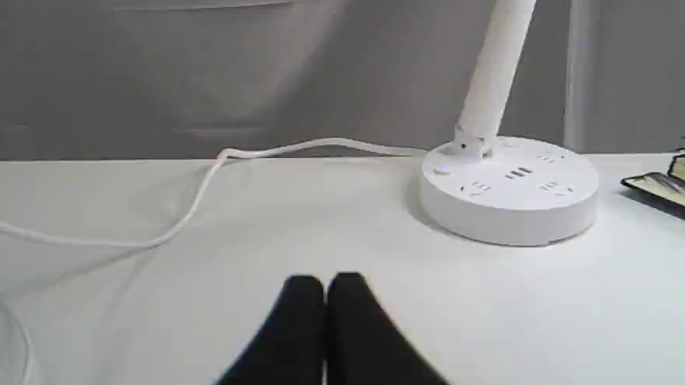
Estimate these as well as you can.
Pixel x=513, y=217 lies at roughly 544 millimeters from the camera.
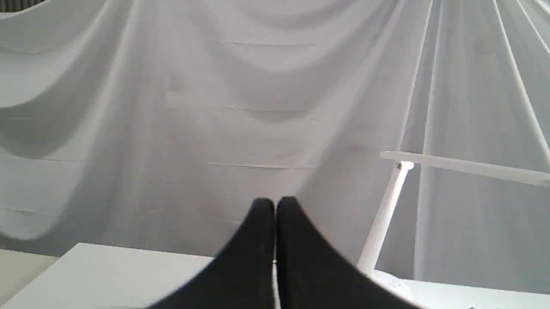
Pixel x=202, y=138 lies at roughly 1745 millimeters from the camera.
